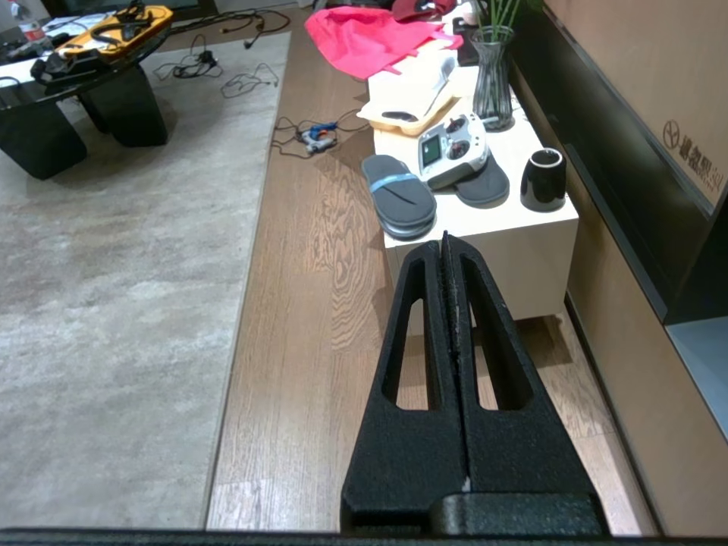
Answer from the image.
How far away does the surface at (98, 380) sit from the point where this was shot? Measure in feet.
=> 4.4 feet.
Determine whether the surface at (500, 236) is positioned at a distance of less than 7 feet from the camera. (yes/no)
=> Yes.
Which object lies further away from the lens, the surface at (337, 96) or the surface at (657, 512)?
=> The surface at (337, 96).
